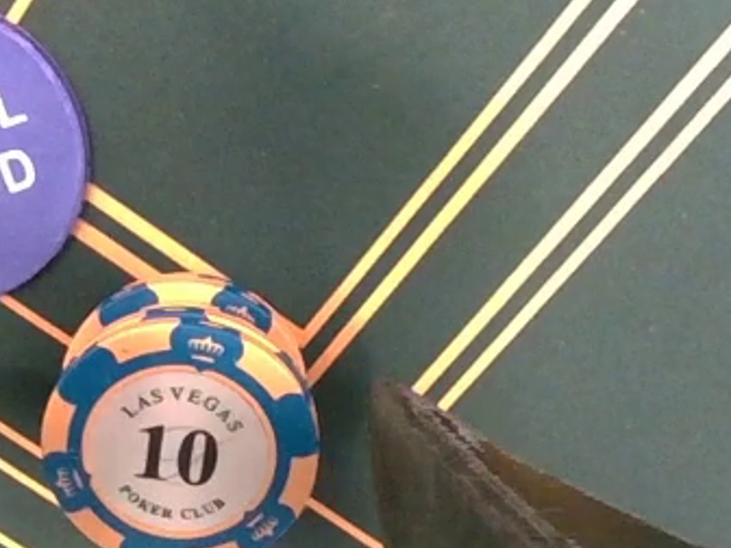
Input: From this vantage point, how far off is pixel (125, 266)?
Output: Approximately 0.148m.
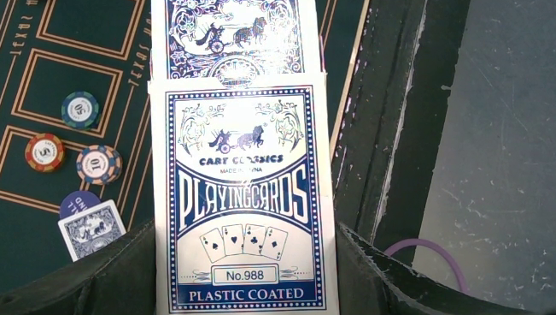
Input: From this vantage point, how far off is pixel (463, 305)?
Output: Approximately 0.069m.
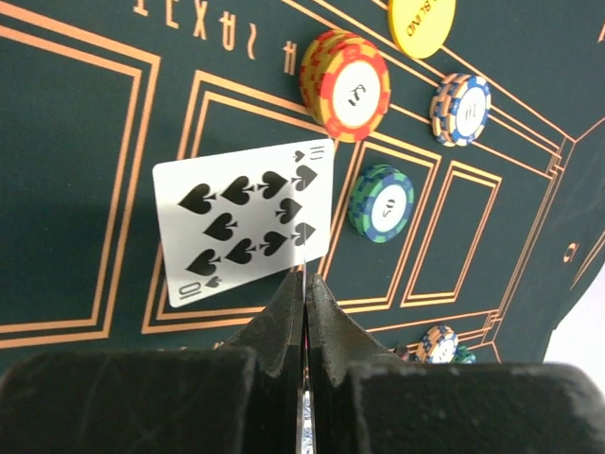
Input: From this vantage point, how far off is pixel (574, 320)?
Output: Approximately 0.579m.
